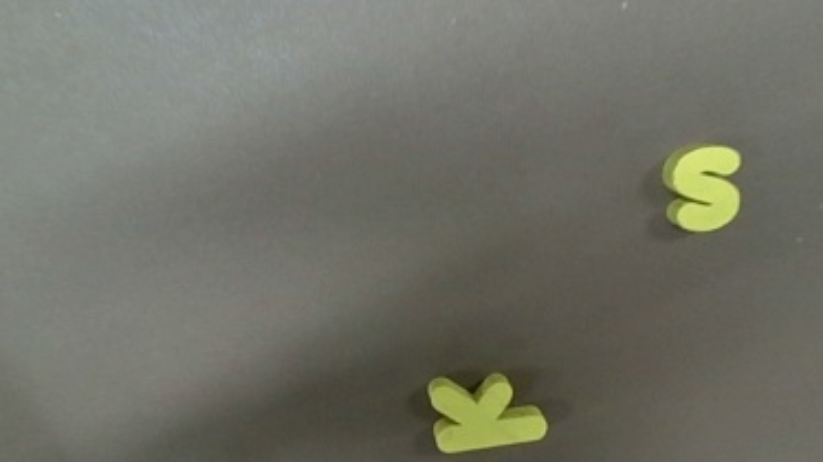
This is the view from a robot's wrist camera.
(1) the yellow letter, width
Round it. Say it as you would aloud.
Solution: two centimetres
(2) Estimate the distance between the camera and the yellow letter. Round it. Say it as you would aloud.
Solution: twenty-four centimetres
